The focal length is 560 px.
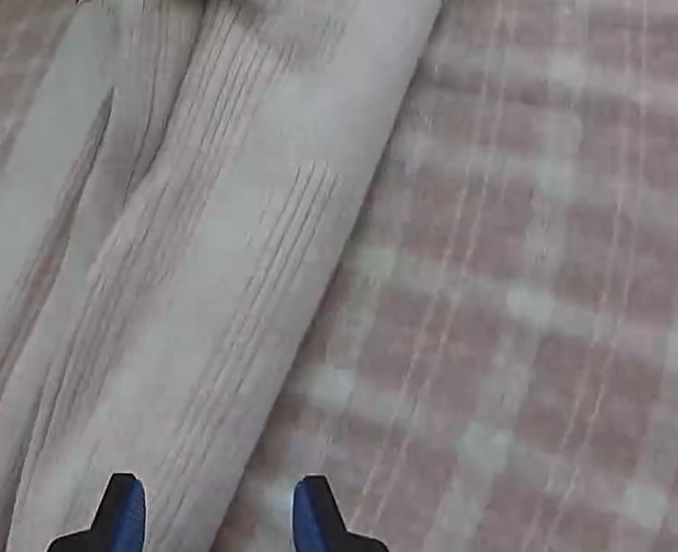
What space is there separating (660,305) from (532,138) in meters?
0.05

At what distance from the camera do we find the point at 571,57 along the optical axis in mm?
140

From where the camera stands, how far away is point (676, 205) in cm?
11.9

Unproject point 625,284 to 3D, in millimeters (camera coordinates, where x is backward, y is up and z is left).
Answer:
(-120, 0, -69)

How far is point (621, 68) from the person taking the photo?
133 mm

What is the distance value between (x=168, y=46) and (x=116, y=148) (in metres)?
0.04

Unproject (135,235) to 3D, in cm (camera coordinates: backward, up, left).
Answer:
(-16.9, 1.4, 6.4)

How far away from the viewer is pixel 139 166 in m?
0.18

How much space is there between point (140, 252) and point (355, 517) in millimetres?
102

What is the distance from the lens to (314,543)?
0.302 ft

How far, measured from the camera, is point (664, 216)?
4.71 inches

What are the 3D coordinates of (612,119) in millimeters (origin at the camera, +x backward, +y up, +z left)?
(-131, 42, -73)

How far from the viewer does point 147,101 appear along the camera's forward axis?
0.622 feet

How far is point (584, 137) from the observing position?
133 mm

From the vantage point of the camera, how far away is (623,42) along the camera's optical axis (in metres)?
0.14
